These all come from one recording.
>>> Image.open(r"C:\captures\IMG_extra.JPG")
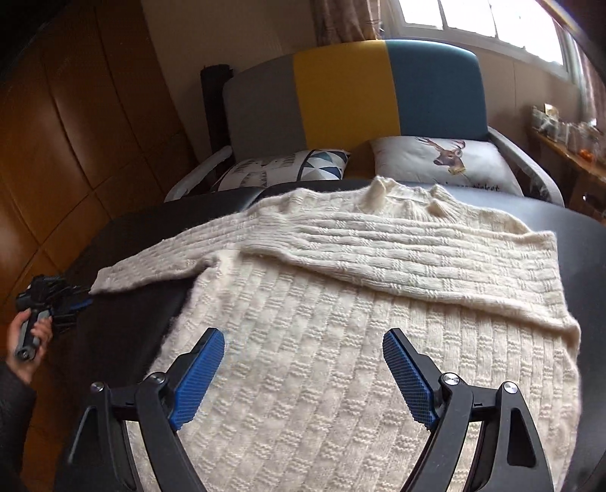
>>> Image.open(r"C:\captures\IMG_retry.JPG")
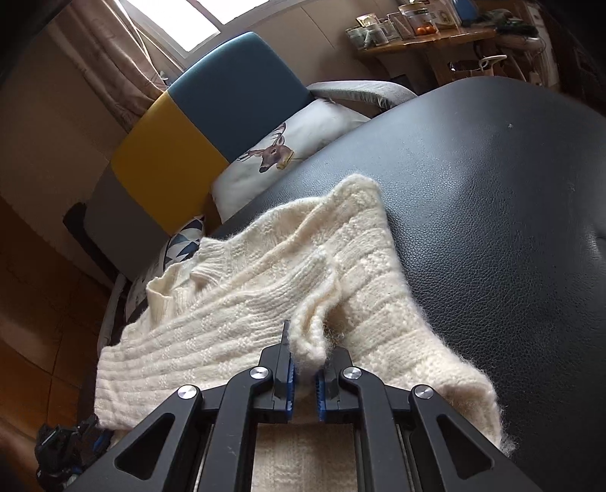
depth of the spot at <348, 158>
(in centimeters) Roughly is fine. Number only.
24

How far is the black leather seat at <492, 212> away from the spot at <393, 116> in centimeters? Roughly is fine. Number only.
20

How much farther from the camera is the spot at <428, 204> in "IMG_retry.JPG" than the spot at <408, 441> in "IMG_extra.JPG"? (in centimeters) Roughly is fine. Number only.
4

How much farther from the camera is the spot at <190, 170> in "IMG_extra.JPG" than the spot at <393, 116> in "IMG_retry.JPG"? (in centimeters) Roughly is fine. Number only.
108

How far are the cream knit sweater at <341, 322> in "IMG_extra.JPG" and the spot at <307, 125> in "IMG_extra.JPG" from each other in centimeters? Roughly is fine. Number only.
85

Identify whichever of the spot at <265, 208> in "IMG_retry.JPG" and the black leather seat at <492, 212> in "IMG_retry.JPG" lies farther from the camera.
spot at <265, 208> in "IMG_retry.JPG"

